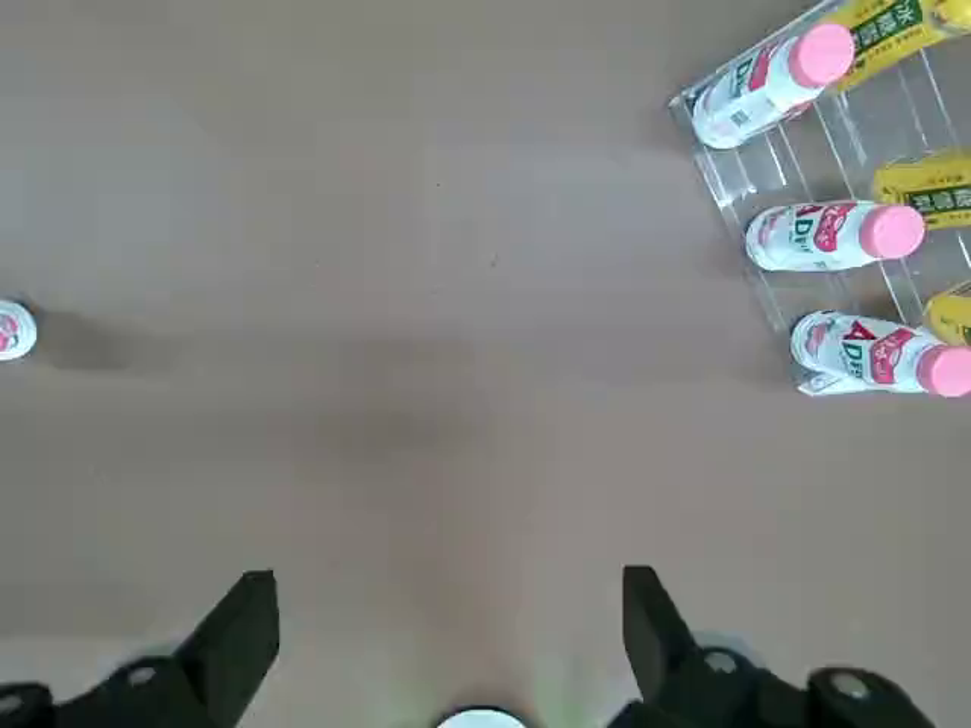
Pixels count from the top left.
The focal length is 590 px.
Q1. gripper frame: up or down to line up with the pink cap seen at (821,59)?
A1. up

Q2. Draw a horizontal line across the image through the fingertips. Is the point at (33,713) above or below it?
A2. below

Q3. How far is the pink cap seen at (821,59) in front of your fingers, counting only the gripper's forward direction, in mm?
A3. 285 mm

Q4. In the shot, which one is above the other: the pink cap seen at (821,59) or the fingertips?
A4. the pink cap seen at (821,59)

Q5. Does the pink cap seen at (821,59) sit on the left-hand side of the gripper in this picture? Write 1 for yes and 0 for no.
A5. 0

